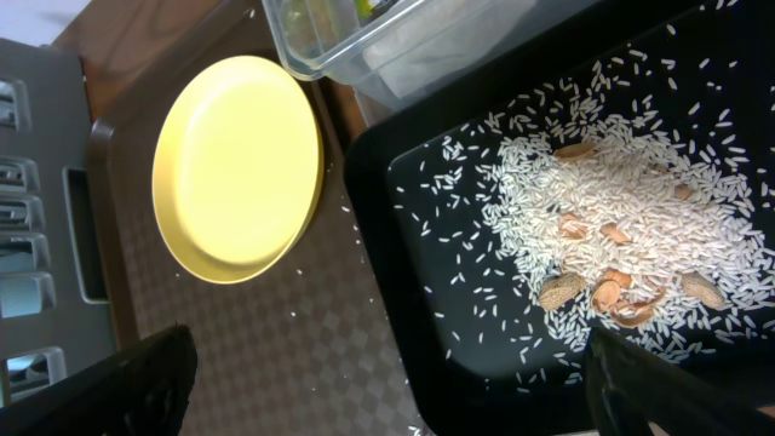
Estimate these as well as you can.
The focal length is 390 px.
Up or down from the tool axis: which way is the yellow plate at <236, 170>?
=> Down
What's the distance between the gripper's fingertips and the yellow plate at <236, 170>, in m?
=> 0.28 m
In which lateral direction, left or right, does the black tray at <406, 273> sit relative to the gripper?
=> Right
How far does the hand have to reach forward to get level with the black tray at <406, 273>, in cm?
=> 15 cm
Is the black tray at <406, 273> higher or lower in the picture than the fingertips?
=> Higher
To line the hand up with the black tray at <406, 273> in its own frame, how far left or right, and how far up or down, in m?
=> 0.01 m to the right and 0.07 m down
